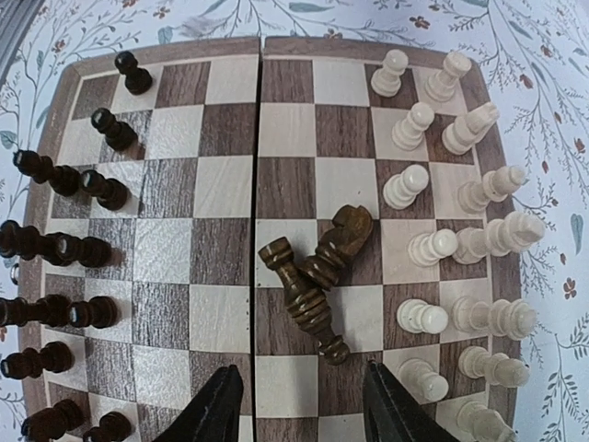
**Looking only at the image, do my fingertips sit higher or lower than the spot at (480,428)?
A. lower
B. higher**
B

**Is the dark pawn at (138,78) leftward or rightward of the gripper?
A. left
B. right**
A

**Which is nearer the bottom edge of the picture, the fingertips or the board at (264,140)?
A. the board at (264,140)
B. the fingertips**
B

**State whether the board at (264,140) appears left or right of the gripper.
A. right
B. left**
B

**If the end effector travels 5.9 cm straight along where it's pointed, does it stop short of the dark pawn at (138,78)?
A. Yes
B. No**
A

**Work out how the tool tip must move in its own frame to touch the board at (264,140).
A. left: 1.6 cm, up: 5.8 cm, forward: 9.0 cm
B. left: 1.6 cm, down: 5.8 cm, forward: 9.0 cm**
A

